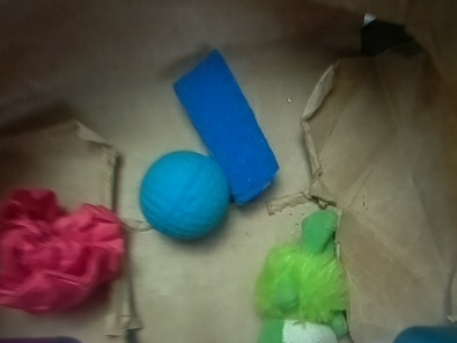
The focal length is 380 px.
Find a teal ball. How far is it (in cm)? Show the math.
Location: (183, 194)
Edges: (139, 195), (229, 195)
Size in the image = 229 - 139 = 90 px
Actual size ≈ 3.8 cm
Depth = focal length * actual size / size in the image = 380 * 3.8 / 90 = 16.0 cm
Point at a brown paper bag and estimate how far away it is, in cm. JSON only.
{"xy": [435, 177], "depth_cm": 18.8}
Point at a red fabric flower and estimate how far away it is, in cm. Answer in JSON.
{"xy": [51, 249], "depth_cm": 14.3}
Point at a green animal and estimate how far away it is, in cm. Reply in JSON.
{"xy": [302, 306], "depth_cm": 15.8}
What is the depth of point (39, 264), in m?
0.14
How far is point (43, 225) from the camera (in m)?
0.15
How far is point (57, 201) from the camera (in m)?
0.18
